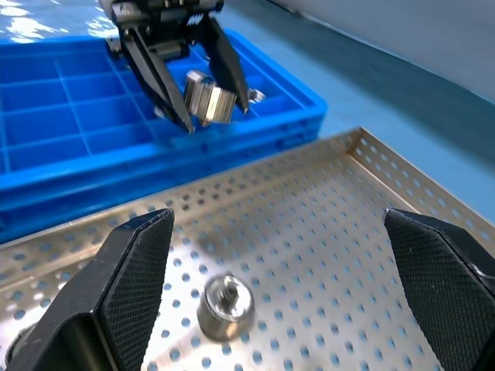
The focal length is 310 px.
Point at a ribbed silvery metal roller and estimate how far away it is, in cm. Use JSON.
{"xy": [209, 102], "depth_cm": 21.5}
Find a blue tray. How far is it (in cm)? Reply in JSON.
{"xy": [87, 148], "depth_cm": 27.1}
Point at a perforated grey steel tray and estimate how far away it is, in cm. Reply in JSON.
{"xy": [289, 220], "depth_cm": 28.6}
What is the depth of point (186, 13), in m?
0.225
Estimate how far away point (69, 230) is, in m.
0.204
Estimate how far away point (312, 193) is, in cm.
31.7
